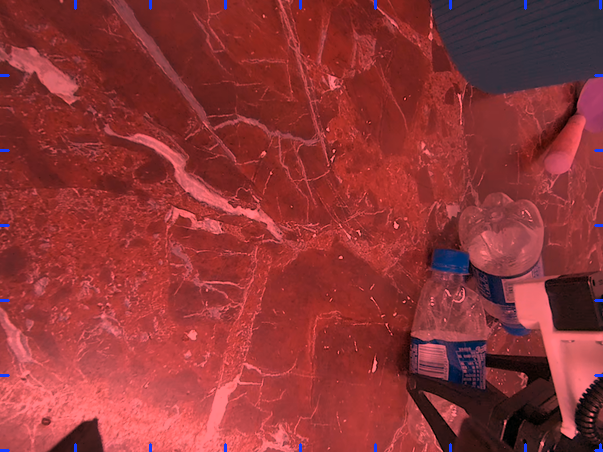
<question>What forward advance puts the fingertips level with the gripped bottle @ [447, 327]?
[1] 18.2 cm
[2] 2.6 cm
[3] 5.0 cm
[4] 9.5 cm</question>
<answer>1</answer>
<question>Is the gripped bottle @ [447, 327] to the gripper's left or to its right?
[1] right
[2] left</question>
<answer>1</answer>
